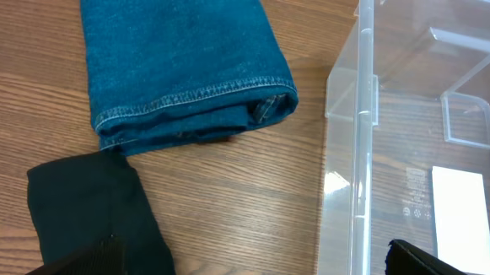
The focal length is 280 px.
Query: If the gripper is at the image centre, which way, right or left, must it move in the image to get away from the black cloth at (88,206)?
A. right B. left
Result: A.
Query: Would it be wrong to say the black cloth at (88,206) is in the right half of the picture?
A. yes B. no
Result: A.
